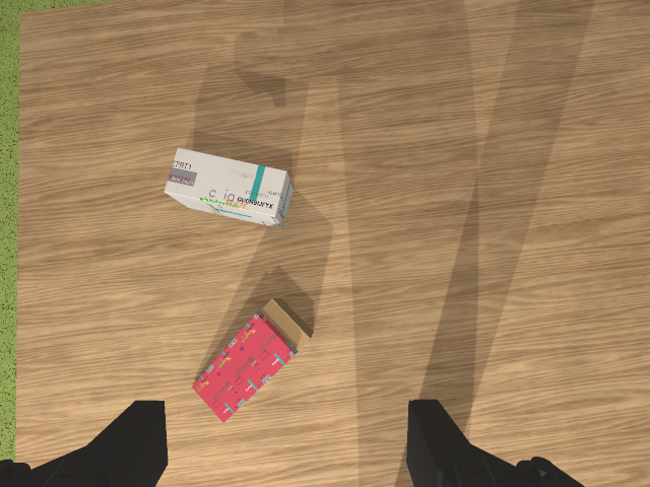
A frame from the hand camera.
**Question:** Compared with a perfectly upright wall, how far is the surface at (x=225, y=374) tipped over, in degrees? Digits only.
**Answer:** 58

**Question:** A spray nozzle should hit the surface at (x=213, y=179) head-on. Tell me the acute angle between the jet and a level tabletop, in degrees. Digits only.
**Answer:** 90

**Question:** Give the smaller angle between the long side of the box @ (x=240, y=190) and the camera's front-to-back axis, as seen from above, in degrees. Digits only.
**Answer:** 73

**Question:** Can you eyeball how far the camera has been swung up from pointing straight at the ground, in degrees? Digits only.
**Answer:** 9

